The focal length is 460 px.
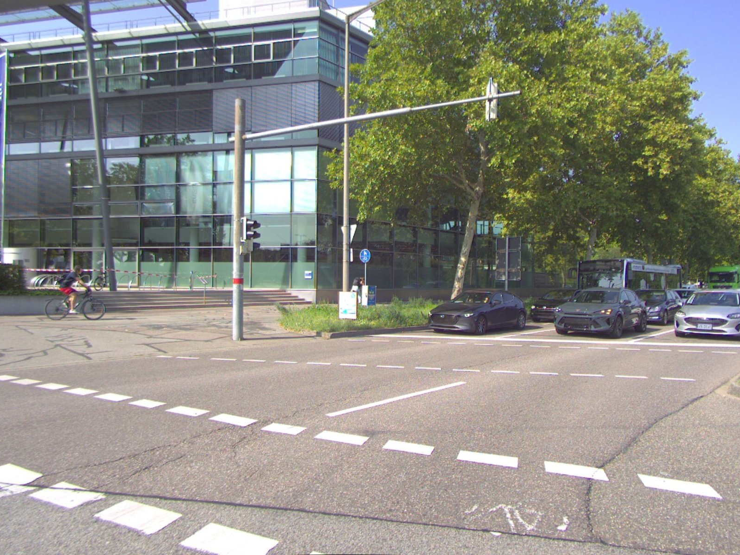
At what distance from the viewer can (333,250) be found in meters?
28.2

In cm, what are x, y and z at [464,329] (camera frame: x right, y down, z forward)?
(311, 165, 1535)

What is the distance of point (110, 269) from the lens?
2299cm

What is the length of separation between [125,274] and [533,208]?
24.3 meters

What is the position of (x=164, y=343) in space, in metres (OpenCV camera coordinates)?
(-4.95, 1.52, 10.70)

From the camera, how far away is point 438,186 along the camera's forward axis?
995 inches

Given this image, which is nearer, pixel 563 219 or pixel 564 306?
pixel 564 306

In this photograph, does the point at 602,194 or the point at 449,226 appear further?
the point at 449,226

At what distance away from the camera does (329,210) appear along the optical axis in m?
28.1

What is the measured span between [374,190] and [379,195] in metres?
0.56

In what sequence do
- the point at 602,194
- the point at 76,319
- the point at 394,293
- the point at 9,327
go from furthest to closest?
the point at 602,194, the point at 394,293, the point at 76,319, the point at 9,327

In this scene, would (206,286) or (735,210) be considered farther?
(735,210)

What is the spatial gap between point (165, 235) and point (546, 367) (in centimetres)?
4469

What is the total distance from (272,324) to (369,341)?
4.52 m

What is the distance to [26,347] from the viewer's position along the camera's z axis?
939 centimetres

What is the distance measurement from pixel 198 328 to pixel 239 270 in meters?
2.27

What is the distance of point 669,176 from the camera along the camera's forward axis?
2846cm

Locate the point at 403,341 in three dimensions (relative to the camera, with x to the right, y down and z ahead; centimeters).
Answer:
(86, 160, 1188)

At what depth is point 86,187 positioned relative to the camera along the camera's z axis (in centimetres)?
3595

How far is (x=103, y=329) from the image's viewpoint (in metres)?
12.3

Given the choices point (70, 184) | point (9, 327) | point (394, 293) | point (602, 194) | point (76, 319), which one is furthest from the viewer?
point (70, 184)

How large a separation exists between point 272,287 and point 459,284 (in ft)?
36.8

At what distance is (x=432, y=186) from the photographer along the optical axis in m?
25.0
